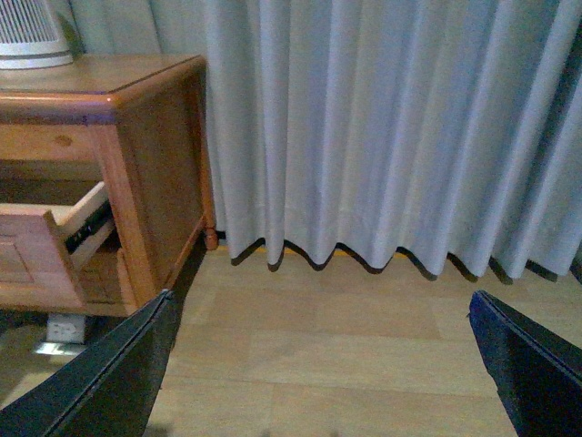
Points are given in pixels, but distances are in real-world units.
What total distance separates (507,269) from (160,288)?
2.586ft

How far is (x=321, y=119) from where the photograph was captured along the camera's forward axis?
2.519 ft

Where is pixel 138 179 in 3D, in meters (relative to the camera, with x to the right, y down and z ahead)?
(-0.227, -0.064, 0.537)

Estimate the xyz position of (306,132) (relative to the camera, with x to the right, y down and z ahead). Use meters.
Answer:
(0.032, -0.197, 0.792)

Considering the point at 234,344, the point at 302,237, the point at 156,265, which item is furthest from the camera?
the point at 302,237

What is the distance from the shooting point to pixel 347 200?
0.884 metres

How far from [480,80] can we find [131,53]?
704mm

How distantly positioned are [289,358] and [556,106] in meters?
0.715

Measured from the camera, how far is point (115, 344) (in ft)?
0.251

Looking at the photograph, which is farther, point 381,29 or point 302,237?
point 302,237

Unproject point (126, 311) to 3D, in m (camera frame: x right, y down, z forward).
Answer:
(-0.282, 0.153, 0.618)

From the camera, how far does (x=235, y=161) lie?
0.810 metres

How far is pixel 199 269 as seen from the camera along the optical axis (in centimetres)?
96.4

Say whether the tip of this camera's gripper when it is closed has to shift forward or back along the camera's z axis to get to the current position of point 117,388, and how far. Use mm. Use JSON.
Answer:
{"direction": "back", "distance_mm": 27}

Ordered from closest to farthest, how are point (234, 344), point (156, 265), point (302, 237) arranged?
point (156, 265) < point (234, 344) < point (302, 237)

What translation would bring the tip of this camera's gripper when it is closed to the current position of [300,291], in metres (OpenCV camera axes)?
(0.015, 0.146, 0.785)

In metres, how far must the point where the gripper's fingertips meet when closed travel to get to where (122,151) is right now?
0.462

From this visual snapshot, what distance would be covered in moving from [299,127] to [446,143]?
0.312 m

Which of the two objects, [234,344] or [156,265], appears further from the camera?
[234,344]

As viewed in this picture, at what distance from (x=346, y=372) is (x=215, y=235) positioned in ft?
1.689

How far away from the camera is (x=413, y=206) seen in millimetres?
867

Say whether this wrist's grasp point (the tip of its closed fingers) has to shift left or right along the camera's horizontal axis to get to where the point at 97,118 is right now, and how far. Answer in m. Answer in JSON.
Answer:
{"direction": "left", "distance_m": 0.255}

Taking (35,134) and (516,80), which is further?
(516,80)

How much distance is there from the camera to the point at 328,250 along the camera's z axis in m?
0.917

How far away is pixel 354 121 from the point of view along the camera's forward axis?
0.773 m

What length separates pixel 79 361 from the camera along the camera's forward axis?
72mm

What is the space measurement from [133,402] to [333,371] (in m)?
0.674
